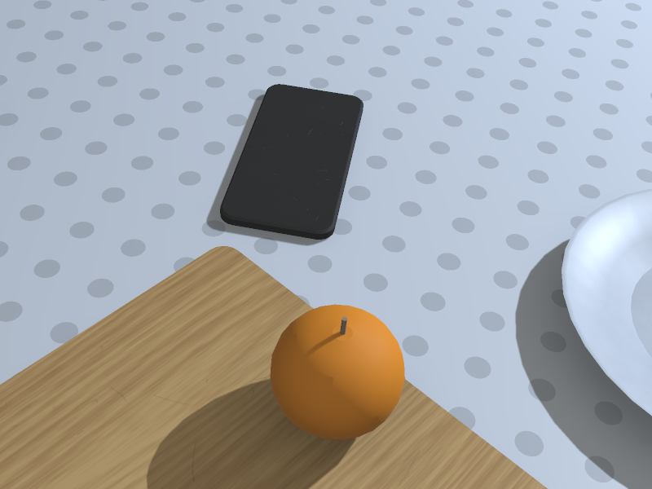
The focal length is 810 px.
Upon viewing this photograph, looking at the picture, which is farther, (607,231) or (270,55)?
(270,55)

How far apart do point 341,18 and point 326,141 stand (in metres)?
0.184

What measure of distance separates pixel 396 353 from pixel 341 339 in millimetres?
30

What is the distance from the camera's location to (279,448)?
0.396 metres

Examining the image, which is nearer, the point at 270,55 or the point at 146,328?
the point at 146,328

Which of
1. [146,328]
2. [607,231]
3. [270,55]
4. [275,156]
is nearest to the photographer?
[146,328]

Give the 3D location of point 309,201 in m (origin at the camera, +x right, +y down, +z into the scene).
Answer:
(-0.011, -0.027, 0.514)

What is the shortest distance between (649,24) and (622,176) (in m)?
0.234

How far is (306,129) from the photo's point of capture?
56.8cm

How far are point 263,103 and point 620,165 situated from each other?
26.0 centimetres

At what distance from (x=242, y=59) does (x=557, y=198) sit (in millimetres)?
267

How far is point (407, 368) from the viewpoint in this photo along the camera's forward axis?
437 millimetres

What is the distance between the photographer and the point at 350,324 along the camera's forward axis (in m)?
0.377

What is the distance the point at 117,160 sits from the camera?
54.2cm

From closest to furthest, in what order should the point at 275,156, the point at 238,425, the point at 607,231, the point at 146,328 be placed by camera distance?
1. the point at 238,425
2. the point at 146,328
3. the point at 607,231
4. the point at 275,156

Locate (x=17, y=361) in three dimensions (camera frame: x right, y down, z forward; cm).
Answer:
(-16.2, 6.1, 42.3)

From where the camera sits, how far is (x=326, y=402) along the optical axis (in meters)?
0.364

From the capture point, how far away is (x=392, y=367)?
1.228 ft

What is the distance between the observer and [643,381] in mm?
426

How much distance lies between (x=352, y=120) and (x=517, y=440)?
265 millimetres

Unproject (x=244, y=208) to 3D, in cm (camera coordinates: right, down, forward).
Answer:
(-5.1, -2.3, 50.6)

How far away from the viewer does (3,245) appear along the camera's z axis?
48.0cm
